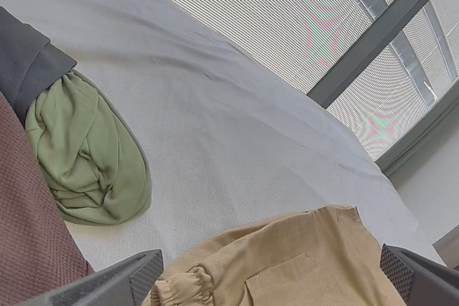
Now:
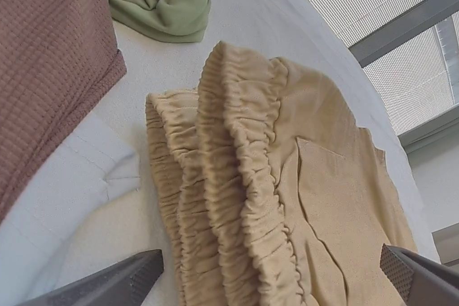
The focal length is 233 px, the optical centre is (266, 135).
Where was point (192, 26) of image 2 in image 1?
[138, 204]
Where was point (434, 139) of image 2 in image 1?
[413, 151]
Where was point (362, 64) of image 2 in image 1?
[326, 104]
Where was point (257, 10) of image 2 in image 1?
[201, 126]
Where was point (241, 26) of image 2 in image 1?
[186, 160]
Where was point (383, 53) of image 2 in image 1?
[342, 89]
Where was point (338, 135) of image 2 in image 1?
[291, 244]
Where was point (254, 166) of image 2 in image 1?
out of view
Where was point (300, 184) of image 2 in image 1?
out of view
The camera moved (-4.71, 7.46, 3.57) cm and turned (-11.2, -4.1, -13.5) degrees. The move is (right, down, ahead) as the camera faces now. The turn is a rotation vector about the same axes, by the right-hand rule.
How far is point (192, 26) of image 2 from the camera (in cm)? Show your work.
In image 1: (138, 204)
Lens distortion: too large to triangulate
Depth by eye ≈ 15.2 cm
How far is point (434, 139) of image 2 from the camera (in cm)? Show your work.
In image 1: (413, 151)
Lens distortion: too large to triangulate
Depth by eye ≈ 171.7 cm
